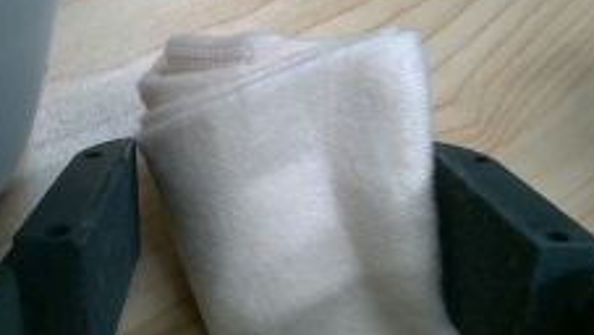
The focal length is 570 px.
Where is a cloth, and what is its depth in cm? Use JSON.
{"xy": [286, 142], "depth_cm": 8.0}
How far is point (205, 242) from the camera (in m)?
0.08
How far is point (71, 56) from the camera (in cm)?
12.7
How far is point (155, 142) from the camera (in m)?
0.09
